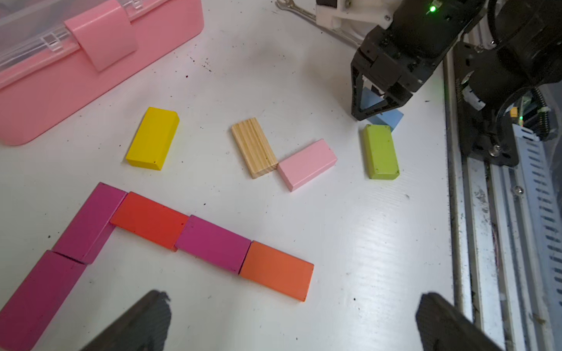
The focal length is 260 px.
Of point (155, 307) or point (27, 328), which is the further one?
point (27, 328)

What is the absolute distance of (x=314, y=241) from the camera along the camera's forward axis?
0.26m

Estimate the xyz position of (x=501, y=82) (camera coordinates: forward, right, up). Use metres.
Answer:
(0.290, 0.266, 0.105)

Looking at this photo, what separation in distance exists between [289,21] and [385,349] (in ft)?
1.27

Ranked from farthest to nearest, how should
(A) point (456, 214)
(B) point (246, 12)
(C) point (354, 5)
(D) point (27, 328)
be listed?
(B) point (246, 12), (A) point (456, 214), (C) point (354, 5), (D) point (27, 328)

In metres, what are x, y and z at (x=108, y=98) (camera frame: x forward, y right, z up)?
(0.296, -0.192, 0.081)

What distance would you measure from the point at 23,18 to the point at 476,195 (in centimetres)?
45.7

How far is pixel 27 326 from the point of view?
20.4 cm

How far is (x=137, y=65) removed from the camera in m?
0.30

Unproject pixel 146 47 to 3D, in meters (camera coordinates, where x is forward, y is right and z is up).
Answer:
(0.293, -0.152, 0.137)

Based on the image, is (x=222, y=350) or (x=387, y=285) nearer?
(x=222, y=350)

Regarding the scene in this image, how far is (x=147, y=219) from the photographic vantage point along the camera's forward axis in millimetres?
238

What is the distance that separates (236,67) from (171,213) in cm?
18.8

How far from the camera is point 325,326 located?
230 mm

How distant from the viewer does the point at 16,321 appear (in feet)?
0.67

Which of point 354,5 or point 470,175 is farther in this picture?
point 470,175

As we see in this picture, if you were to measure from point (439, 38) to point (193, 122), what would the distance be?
253mm

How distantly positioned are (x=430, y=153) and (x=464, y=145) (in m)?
0.04

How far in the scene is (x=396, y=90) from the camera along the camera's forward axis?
0.25 m

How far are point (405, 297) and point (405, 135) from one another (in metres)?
0.17

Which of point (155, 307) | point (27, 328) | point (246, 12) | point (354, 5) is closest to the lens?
point (155, 307)

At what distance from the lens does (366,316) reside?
9.27 inches

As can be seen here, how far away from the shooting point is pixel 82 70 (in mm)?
257
